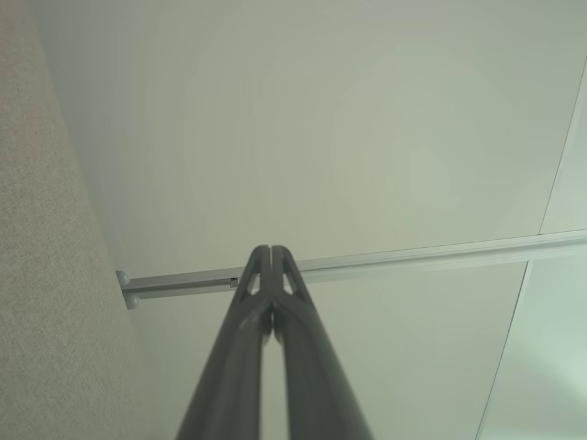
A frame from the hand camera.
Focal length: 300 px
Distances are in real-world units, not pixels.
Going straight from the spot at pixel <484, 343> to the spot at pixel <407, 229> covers 482 millimetres.
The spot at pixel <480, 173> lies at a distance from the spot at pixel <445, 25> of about 319 millimetres.
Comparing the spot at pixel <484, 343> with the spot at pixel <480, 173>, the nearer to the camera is the spot at pixel <480, 173>.
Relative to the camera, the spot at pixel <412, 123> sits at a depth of 652 millimetres.
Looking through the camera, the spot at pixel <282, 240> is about 701 millimetres away.
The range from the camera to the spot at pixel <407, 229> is 738 millimetres.
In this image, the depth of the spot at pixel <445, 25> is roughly 595 millimetres.
